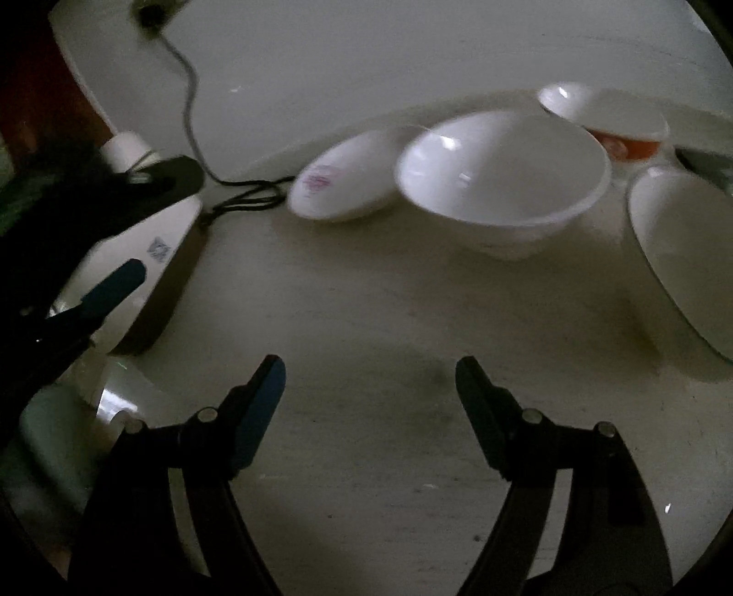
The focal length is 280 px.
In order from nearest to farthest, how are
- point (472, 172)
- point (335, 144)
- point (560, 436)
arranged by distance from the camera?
point (560, 436) < point (472, 172) < point (335, 144)

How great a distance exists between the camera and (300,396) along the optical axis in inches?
5.94

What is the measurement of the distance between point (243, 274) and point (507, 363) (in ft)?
0.769

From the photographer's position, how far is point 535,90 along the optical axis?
0.194m

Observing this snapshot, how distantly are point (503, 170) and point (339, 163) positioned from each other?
0.186m

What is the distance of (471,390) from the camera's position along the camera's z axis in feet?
0.307

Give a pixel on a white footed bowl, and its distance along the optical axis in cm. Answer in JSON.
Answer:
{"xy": [503, 169], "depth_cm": 15.2}

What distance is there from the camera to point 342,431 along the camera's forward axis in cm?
12.9

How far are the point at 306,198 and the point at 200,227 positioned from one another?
0.597ft

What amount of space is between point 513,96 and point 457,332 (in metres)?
0.252

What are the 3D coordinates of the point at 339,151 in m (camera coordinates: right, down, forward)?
(-0.031, -0.152, 0.281)

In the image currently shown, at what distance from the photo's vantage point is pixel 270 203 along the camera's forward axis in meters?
0.314

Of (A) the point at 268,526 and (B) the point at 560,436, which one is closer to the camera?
(B) the point at 560,436

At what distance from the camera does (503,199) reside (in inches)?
6.15

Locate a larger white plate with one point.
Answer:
(682, 256)

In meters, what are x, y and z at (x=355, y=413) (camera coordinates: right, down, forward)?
(-0.006, 0.061, 0.133)

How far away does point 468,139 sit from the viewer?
150 mm

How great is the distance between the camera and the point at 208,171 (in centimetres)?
36.3

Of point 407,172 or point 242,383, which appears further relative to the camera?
point 242,383
